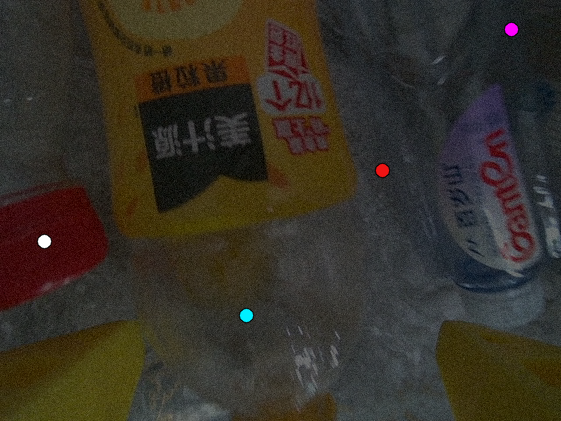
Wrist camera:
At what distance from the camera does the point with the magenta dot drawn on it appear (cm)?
Approximately 10.8 cm
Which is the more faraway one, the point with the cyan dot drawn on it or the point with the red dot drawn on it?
The point with the red dot drawn on it
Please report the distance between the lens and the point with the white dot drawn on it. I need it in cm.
Approximately 6.4 cm
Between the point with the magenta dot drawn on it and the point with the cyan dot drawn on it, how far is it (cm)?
Approximately 11.9 cm
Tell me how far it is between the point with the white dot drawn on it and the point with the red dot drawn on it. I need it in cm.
Approximately 13.0 cm
